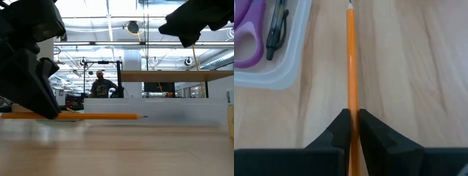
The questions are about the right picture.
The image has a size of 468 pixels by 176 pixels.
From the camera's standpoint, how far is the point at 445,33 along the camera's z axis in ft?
0.51

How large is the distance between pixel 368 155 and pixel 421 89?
8.0 cm

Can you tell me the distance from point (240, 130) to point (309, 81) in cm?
6.6

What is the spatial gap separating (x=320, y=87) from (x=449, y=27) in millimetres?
136

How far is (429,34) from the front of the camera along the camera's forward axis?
0.15 metres

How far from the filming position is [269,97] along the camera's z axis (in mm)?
127

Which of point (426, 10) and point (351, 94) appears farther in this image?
point (426, 10)

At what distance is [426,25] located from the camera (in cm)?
15.8

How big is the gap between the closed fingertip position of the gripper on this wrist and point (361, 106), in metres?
0.02

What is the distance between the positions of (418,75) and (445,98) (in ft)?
0.09

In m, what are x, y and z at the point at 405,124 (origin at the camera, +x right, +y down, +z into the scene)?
(0.042, 0.028, 0.124)

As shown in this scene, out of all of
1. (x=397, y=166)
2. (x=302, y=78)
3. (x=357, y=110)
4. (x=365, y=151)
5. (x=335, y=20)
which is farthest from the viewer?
(x=335, y=20)

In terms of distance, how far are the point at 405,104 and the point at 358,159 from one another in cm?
6.0

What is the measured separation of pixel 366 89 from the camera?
0.13 metres

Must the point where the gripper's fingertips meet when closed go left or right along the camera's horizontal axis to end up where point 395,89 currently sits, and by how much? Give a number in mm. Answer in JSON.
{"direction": "right", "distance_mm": 34}

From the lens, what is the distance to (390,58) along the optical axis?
0.14m

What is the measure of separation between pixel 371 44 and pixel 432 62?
5.6 centimetres

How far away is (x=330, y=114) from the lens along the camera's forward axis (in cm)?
12.5

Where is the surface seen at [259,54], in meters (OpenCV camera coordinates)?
(-0.080, -0.029, 0.134)

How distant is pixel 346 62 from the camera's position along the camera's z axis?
142mm

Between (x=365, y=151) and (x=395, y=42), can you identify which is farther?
(x=395, y=42)

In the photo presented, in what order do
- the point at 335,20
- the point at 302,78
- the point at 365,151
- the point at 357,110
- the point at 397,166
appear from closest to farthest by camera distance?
the point at 397,166, the point at 365,151, the point at 357,110, the point at 302,78, the point at 335,20

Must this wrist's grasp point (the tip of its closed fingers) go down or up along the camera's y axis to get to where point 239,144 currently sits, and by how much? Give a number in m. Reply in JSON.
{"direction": "down", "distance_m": 0.024}

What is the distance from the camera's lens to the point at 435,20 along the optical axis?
0.526ft

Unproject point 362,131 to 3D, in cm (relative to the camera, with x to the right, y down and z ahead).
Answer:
(0.7, 2.5, 9.0)

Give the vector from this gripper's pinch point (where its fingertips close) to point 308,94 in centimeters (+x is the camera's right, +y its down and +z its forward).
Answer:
(-3.9, -1.5, 2.0)
